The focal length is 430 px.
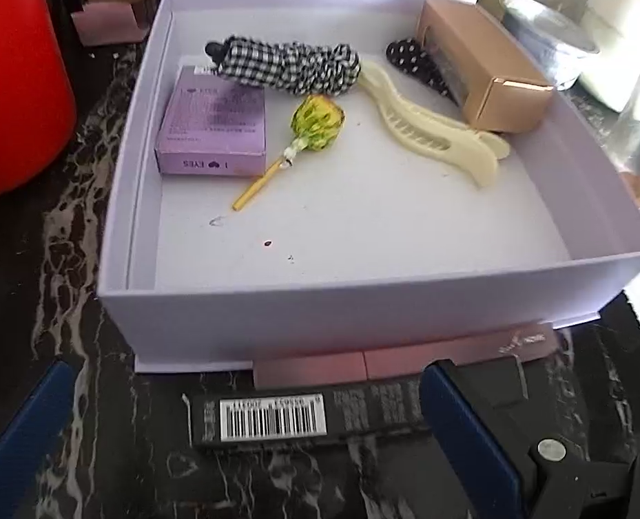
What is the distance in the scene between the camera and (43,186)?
0.189m

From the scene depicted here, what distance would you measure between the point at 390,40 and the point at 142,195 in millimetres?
223

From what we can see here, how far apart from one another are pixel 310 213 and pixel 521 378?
0.117 m

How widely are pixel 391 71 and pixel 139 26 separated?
0.633 ft

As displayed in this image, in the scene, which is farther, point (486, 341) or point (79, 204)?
point (79, 204)

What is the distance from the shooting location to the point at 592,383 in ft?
0.561

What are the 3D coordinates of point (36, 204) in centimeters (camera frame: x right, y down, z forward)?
(-14.5, -2.8, 18.2)

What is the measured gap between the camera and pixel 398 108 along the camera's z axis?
221 millimetres

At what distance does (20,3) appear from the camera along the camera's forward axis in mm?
128

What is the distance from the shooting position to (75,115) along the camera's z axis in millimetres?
204

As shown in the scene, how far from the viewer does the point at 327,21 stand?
0.259m

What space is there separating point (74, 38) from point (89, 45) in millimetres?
14

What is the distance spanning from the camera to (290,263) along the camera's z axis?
0.180 m

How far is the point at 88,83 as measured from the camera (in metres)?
0.241

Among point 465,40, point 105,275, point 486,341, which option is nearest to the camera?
point 105,275

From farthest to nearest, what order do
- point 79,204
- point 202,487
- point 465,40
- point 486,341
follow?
point 465,40, point 79,204, point 486,341, point 202,487

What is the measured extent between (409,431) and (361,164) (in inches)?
5.26

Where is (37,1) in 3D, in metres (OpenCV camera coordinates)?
(-0.131, -0.126, 0.142)

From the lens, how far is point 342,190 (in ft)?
0.676

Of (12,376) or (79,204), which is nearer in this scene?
(12,376)

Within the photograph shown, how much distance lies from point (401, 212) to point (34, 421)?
0.176 metres

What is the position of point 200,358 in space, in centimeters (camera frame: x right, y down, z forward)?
(-4.2, 3.6, 14.5)

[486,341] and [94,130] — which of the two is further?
[94,130]
